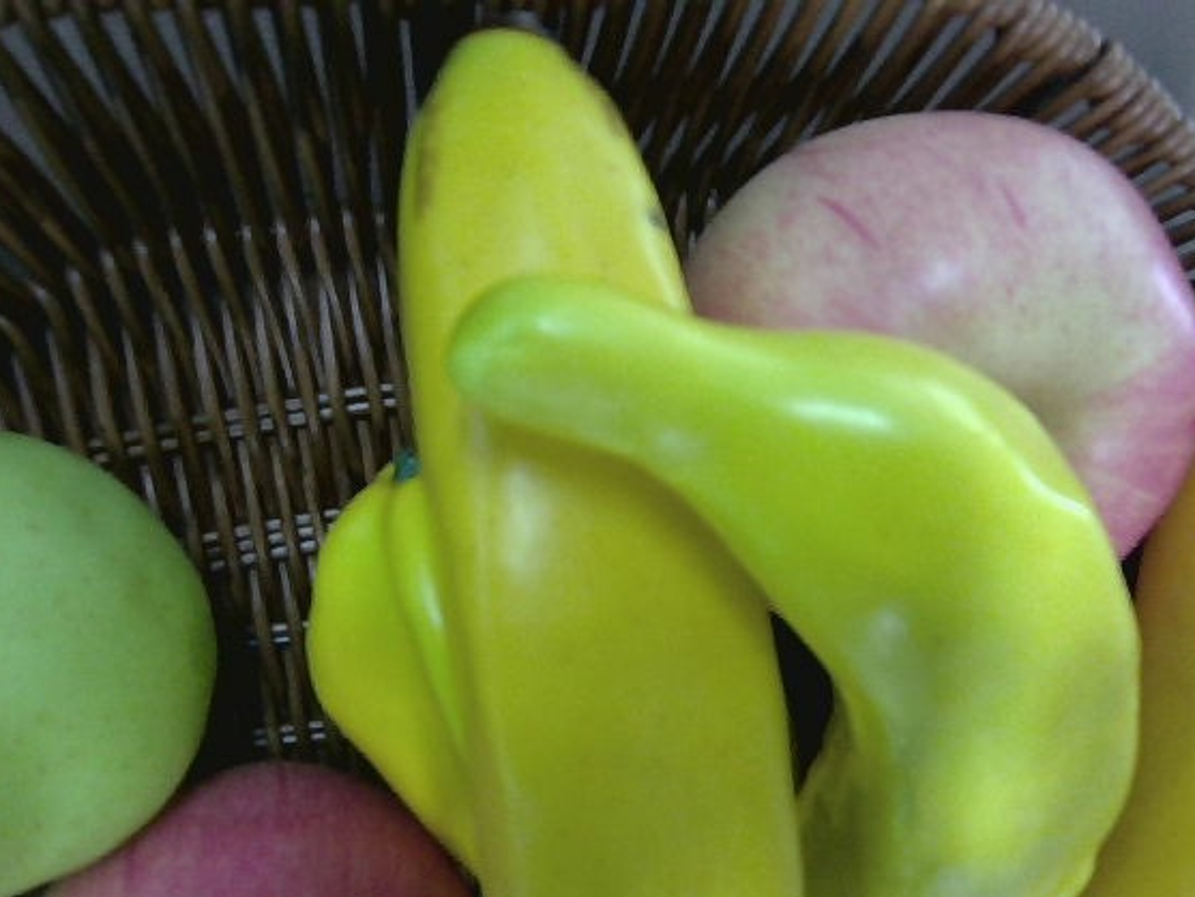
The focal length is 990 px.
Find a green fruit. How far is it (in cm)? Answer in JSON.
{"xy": [39, 668], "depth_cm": 13.0}
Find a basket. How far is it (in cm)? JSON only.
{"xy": [230, 260], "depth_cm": 17.1}
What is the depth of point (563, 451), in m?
0.101
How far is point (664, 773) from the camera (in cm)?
10.4
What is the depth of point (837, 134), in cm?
14.3
